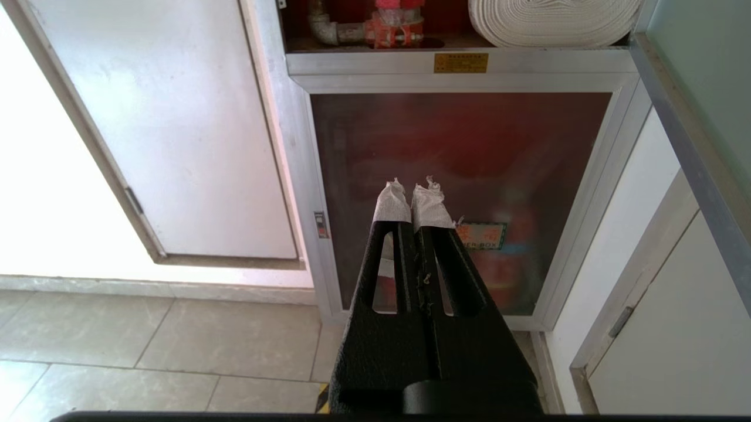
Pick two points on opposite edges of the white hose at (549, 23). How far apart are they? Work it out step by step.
Actual size ~ 25.9 cm
Edges: (472, 23), (633, 23)
Size in pixels = 633 - 472 = 161 px
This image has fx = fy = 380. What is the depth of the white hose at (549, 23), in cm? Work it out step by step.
Distance = focal length * actual size / size in pixels = 380 * 25.9 / 161 = 61.1 cm
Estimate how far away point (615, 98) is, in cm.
67.3
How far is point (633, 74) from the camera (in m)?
0.643
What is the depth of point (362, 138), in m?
0.772
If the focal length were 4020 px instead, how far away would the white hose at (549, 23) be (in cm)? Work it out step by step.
Distance = focal length * actual size / size in pixels = 4020 * 25.9 / 161 = 646.7 cm
